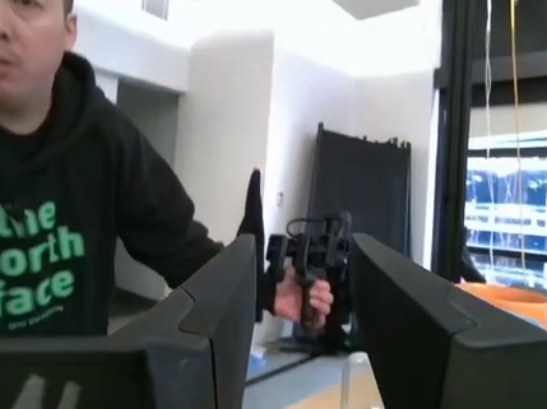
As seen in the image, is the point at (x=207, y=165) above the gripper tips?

Yes.

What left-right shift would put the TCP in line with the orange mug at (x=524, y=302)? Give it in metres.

Right 0.241 m.

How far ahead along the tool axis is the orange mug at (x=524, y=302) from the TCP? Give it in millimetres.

240 mm.

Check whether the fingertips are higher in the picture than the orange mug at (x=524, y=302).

Yes.

